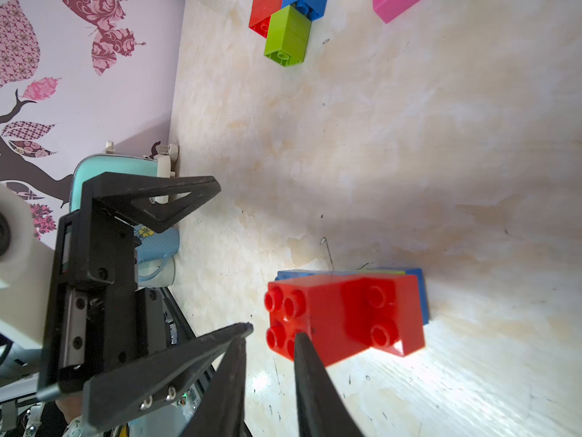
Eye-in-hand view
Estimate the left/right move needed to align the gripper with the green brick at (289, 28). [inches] 0.7 in to the right
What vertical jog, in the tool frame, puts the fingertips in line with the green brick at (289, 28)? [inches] 5.1 in up
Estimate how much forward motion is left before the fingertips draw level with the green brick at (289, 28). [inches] about 9.0 in
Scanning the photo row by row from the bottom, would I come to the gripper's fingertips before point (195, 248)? yes
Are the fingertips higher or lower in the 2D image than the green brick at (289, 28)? lower
